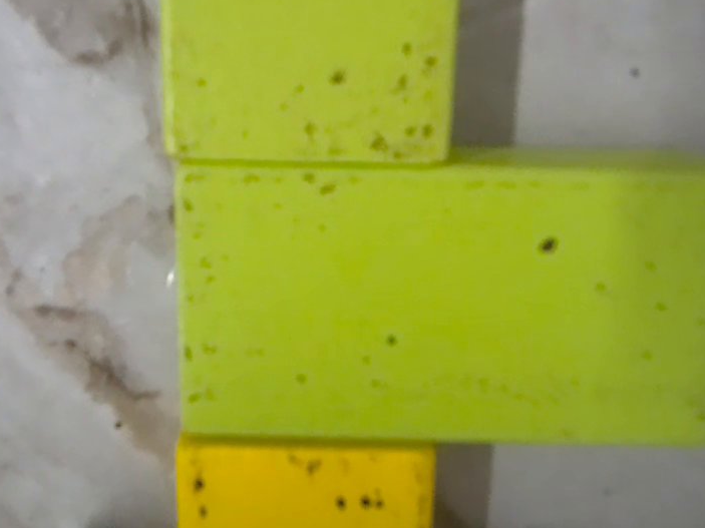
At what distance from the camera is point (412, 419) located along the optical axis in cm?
7.8

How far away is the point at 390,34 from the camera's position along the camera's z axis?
65 millimetres

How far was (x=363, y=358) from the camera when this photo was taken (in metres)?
0.07

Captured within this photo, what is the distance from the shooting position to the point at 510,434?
3.11 inches

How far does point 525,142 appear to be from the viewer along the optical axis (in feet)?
0.28

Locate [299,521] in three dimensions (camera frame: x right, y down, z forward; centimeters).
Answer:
(-0.7, 2.7, 8.1)

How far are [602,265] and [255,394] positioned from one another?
39 mm

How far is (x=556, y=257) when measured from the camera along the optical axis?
73 mm

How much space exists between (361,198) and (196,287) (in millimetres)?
20

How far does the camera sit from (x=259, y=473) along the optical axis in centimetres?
7.9

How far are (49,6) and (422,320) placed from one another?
5.5 cm

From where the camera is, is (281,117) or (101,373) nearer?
(281,117)

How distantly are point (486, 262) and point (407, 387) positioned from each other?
0.051 feet

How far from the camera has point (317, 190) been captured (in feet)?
0.23

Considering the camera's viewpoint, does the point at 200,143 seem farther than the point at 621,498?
No

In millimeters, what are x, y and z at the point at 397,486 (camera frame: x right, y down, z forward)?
(5, 23, 80)

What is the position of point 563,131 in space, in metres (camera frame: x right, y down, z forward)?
(0.025, -0.015, 0.084)

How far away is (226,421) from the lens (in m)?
0.08

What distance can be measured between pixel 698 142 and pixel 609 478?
0.143 feet

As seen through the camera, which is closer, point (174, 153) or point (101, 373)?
point (174, 153)
